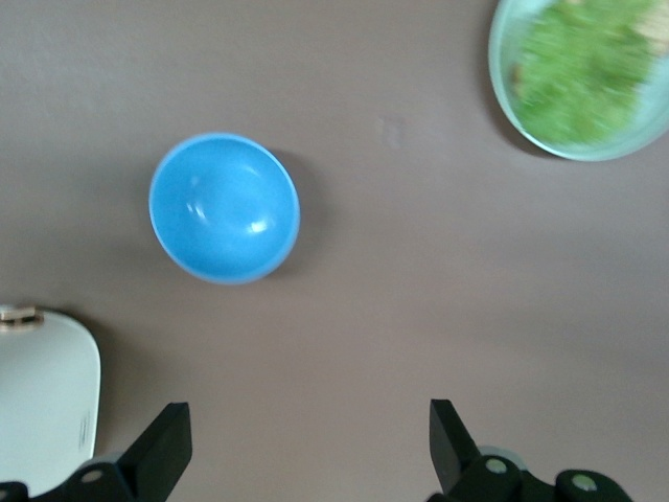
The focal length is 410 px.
If the green bowl seen at (653, 124) were picked up and set down at the blue bowl seen at (224, 204), it would have traveled across the image to the left.
Looking at the image, the green bowl seen at (653, 124) is positioned relative to the blue bowl seen at (224, 204) in this vertical direction: up.
